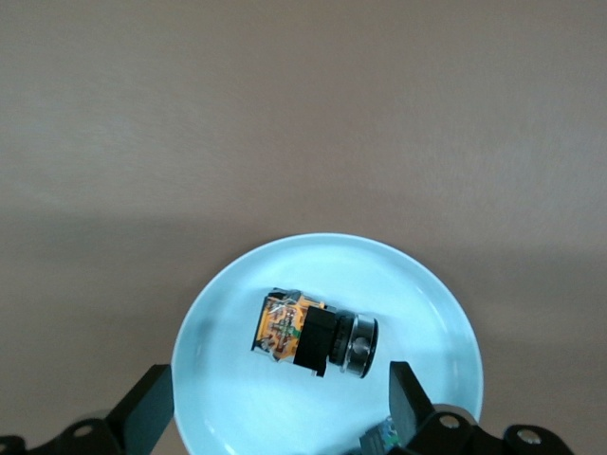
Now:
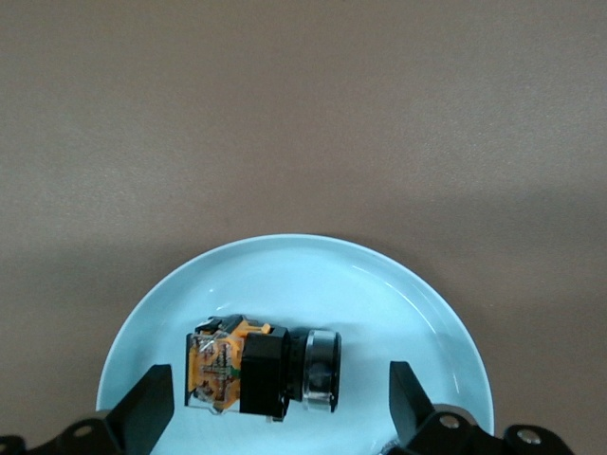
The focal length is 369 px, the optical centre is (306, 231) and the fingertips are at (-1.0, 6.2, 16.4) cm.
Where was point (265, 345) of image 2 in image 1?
[322, 317]
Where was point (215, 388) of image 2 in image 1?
[277, 341]
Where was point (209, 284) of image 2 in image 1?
[279, 262]
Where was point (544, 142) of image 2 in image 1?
[562, 206]
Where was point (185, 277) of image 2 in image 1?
[265, 252]
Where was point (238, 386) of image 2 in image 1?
[296, 343]
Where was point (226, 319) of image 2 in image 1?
[288, 292]
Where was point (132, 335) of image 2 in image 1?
[214, 290]
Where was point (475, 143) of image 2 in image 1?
[509, 195]
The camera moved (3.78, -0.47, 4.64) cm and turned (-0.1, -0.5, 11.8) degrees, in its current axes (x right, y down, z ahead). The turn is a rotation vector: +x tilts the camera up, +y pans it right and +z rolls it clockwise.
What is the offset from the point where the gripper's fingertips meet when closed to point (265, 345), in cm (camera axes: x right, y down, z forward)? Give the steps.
In image 1: (322, 317)
Lens distortion: small
Corrected for the turn = (322, 317) rotated by (0.1, 0.5, -11.8) degrees = (342, 311)
Parallax in x = 342 - 265 = 77 px
Pixels from centre = 342 - 306 = 36 px
Depth = (focal length × move right - pixels from centre × move ahead) / parallax = (369 × 3.78 - 36 × 4.64) / 77 = (1394.82 - 167.04) / 77 = 1227.78 / 77 = 15.9 cm
Right of the camera = (x - centre x) × depth / focal length = (265 - 306) × 15.9 / 369 = -1.8 cm
Down from the camera = (y - centre y) × depth / focal length = (345 - 231) × 15.9 / 369 = 4.9 cm
From the fingertips = (right, down, depth) - fingertips = (-1.8, 4.9, 15.9) - (-1.0, 6.2, 16.4) = (-0.8, -1.3, -0.5) cm
Is that point where the fingertips would close? maybe
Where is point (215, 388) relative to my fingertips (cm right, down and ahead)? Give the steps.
In image 1: (277, 341)
Lens distortion: small
Corrected for the turn = (277, 341) rotated by (0.1, 0.5, -11.8) degrees = (303, 344)
Parallax in x = 303 - 215 = 88 px
Pixels from centre = 303 - 306 = -3 px
Depth = (focal length × move right - pixels from centre × move ahead) / parallax = (369 × 3.78 - (-3) × 4.64) / 88 = (1394.82 - (-13.92)) / 88 = 1408.74 / 88 = 16.0 cm
Right of the camera = (x - centre x) × depth / focal length = (215 - 306) × 16.0 / 369 = -3.9 cm
Down from the camera = (y - centre y) × depth / focal length = (388 - 231) × 16.0 / 369 = 6.8 cm
From the fingertips = (right, down, depth) - fingertips = (-3.9, 6.8, 16.0) - (-1.0, 6.2, 16.4) = (-2.9, 0.6, -0.4) cm
Is that point where the fingertips would close? maybe
